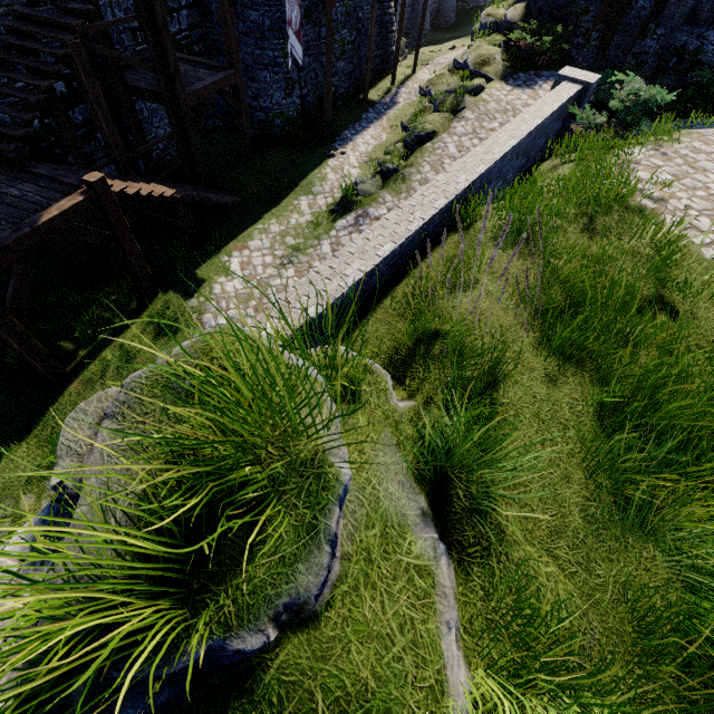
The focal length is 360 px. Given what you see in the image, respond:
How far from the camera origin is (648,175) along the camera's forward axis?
21.2ft

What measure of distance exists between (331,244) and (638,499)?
33.4 ft

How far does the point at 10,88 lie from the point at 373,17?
48.2ft

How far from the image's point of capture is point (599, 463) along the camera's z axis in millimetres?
2910

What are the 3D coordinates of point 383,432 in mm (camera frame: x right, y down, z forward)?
(198, 570, 2701)

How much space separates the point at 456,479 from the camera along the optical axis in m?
2.67

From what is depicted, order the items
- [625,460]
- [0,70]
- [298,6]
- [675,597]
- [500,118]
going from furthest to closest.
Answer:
[500,118]
[298,6]
[0,70]
[625,460]
[675,597]

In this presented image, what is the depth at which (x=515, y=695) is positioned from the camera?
1.87 m

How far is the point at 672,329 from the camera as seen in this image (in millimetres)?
3859

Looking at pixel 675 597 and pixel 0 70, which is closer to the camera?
pixel 675 597

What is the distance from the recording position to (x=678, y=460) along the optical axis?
292 cm

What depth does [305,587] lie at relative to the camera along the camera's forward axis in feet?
5.44

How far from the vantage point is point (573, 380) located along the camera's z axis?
3.45 m

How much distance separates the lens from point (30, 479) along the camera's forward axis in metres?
6.86

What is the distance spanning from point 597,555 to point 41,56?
16.2 metres

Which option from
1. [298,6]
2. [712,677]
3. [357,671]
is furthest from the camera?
[298,6]

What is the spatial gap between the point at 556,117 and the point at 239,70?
34.0 ft

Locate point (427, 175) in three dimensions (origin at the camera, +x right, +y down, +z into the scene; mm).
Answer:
(2454, -6280, 12367)

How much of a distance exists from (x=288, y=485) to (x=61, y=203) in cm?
809

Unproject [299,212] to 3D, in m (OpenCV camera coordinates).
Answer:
(-2.03, -5.11, 12.62)

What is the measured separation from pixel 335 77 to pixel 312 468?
21.7 m

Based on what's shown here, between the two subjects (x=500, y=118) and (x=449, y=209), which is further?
(x=500, y=118)

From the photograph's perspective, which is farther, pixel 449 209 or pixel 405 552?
pixel 449 209
